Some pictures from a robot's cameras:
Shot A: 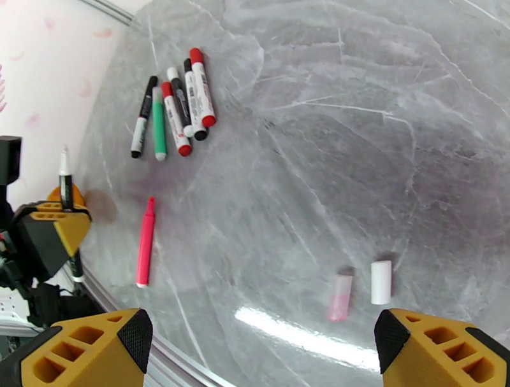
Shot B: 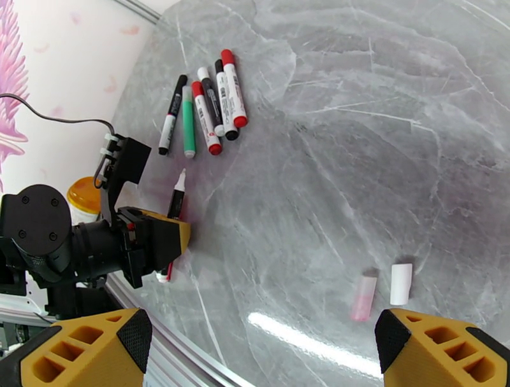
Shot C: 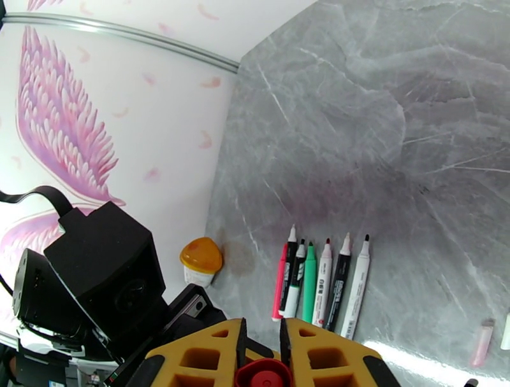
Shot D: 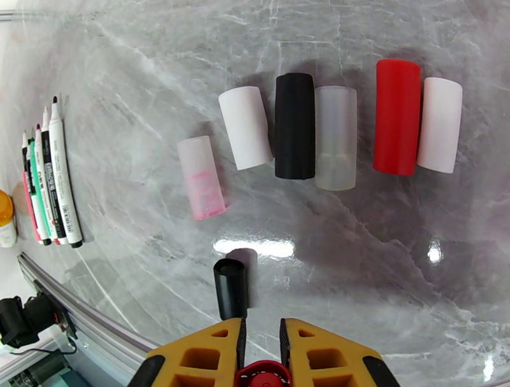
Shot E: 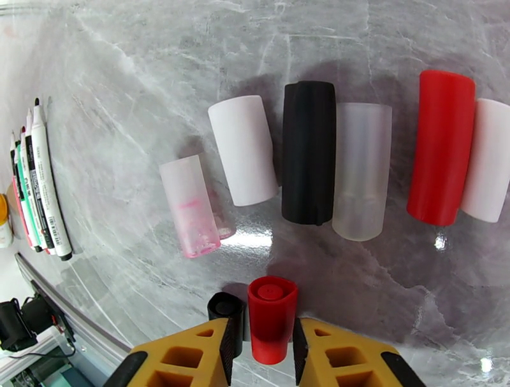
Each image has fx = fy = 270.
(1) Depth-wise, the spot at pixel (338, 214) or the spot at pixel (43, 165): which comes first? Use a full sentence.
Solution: Checking the spot at pixel (338, 214) against the spot at pixel (43, 165), the one with less depth is the spot at pixel (338, 214).
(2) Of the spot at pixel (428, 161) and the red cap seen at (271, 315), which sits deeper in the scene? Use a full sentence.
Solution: Ranking the spot at pixel (428, 161) and the red cap seen at (271, 315) by depth, the farther comes out as the red cap seen at (271, 315).
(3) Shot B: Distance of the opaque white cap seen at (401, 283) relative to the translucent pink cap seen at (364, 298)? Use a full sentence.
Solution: The actual distance between the translucent pink cap seen at (364, 298) and the opaque white cap seen at (401, 283) is close to 32 mm.
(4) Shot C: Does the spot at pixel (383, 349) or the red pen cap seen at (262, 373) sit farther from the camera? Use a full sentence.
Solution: Out of the spot at pixel (383, 349) and the red pen cap seen at (262, 373), the one further from the camera is the spot at pixel (383, 349).
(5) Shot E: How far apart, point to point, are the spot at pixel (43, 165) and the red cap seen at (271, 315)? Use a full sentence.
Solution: From the spot at pixel (43, 165) to the red cap seen at (271, 315) it is 202 mm.
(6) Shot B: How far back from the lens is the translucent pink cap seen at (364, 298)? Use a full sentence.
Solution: Seen from the camera, the translucent pink cap seen at (364, 298) lies at a depth of 188 mm.
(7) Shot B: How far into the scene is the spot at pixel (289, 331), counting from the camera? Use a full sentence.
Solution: The camera is separated from the spot at pixel (289, 331) by 228 mm.
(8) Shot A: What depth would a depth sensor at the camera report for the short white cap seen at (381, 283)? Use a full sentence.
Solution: From where the picture was taken, the short white cap seen at (381, 283) is about 173 mm away.
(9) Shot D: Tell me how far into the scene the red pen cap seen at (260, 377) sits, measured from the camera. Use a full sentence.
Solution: Measured from the camera, the red pen cap seen at (260, 377) is 59 mm away.
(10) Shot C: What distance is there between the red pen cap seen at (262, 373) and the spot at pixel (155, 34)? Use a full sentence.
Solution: distance from the red pen cap seen at (262, 373) to the spot at pixel (155, 34) is roughly 862 mm
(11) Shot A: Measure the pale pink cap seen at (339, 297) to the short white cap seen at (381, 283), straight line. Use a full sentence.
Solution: A straight line from the pale pink cap seen at (339, 297) to the short white cap seen at (381, 283) would be 35 mm long.
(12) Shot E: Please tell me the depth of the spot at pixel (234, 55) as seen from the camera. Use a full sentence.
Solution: From where the picture was taken, the spot at pixel (234, 55) is about 82 mm away.
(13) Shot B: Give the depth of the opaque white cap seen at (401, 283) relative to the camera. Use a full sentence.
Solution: The camera sees the opaque white cap seen at (401, 283) at a depth of 172 mm.
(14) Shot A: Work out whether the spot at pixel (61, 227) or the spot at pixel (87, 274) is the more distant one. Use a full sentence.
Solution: Measured from the camera, the farther of the spot at pixel (61, 227) and the spot at pixel (87, 274) is the spot at pixel (87, 274).
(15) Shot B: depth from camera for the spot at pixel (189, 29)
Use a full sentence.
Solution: The photo places the spot at pixel (189, 29) at a depth of 484 mm.
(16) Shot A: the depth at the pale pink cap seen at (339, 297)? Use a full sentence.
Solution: The photo places the pale pink cap seen at (339, 297) at a depth of 189 mm.
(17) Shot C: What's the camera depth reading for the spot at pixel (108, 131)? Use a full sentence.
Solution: The distance from the camera to the spot at pixel (108, 131) is 650 mm.
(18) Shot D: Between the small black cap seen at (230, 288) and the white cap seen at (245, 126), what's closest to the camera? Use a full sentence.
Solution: When the small black cap seen at (230, 288) and the white cap seen at (245, 126) are compared by distance to the camera, the closer is the white cap.
